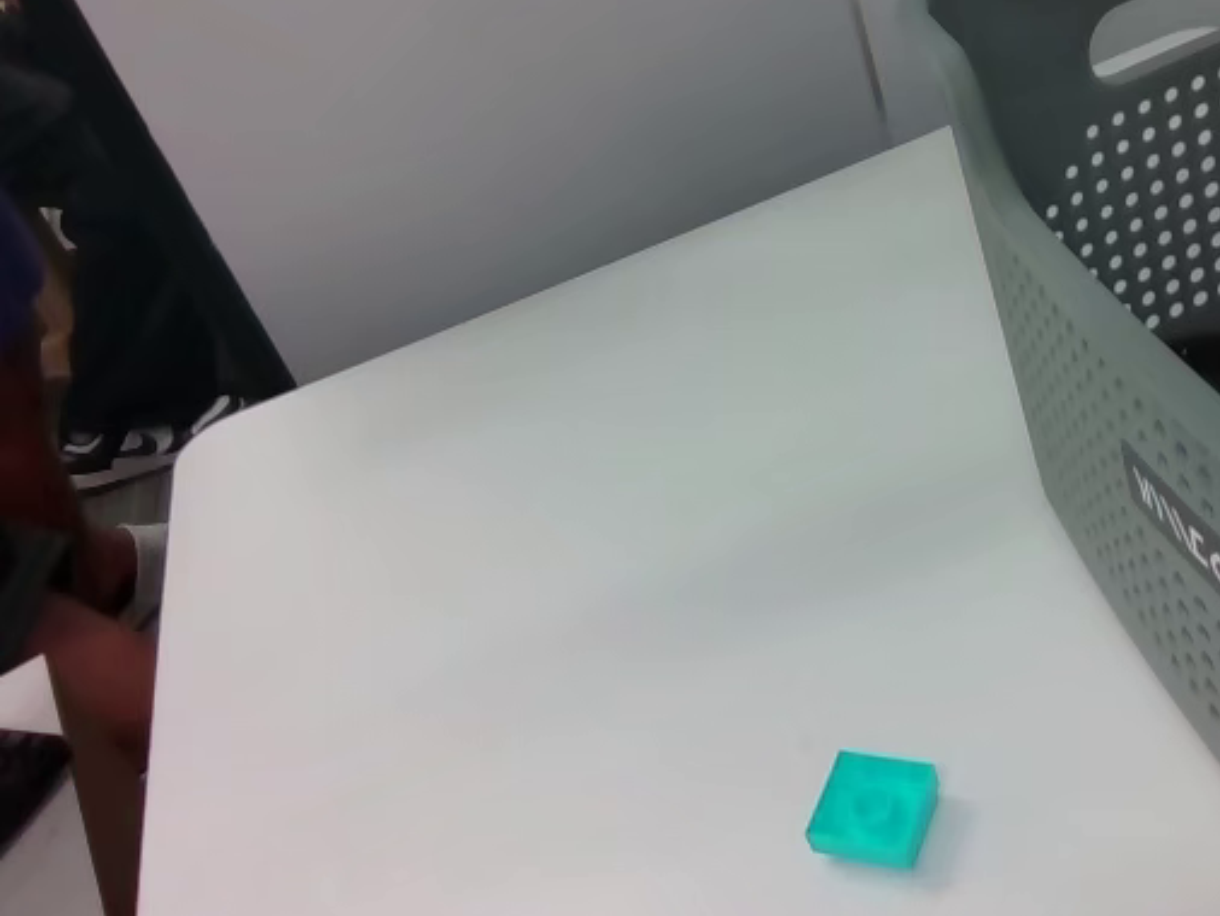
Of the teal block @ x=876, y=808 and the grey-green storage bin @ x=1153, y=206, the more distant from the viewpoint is the grey-green storage bin.
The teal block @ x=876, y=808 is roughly 3.4 centimeters across.
